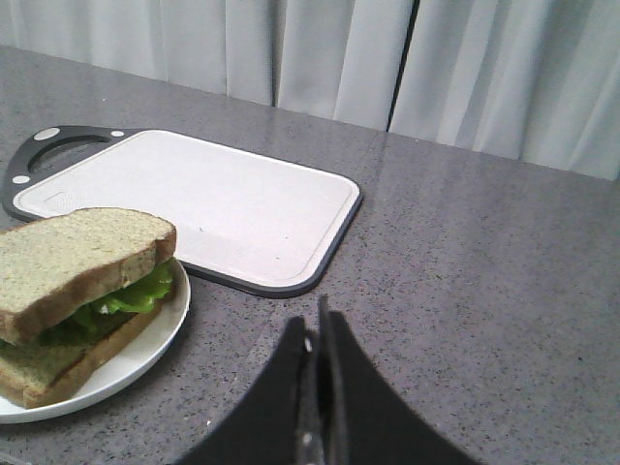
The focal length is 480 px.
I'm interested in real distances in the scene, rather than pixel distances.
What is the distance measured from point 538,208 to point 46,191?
1.817 feet

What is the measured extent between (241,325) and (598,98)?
23.05 inches

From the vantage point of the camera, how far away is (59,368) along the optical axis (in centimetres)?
28.6

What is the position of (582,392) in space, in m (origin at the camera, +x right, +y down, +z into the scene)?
(0.197, 0.123, 0.344)

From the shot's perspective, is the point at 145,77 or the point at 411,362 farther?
the point at 145,77

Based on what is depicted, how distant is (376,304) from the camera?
399 millimetres

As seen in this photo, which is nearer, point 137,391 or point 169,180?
point 137,391

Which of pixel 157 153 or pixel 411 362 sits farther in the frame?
pixel 157 153

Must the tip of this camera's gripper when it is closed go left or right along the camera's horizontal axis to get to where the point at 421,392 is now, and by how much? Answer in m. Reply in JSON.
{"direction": "right", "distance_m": 0.075}

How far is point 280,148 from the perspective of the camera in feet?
2.142

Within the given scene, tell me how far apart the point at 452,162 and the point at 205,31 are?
440mm

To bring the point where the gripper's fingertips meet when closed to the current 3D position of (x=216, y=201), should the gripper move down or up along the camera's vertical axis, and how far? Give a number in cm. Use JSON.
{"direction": "up", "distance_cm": 5.2}

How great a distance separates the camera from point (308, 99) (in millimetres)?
782

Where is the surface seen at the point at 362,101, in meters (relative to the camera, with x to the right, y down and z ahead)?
(0.088, -0.189, 0.751)

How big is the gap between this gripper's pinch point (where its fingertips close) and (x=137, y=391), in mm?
229

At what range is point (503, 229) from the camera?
21.02 inches

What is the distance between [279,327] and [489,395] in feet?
0.510

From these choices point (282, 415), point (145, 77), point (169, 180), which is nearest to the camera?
point (282, 415)

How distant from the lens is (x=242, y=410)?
0.075m

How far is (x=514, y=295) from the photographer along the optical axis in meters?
0.433

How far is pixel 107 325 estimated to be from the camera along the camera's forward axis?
31.4 cm

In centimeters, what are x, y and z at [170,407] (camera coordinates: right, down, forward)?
(-8.4, 11.5, 29.6)

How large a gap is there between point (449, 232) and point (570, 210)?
0.192 meters

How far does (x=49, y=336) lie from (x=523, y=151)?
0.663 metres

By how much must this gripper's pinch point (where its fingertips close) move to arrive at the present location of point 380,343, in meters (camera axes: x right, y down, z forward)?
(0.052, 0.060, 0.245)

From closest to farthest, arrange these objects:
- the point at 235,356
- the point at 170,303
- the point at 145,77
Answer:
the point at 235,356 → the point at 170,303 → the point at 145,77

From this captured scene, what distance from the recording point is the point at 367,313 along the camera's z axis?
1.275 feet
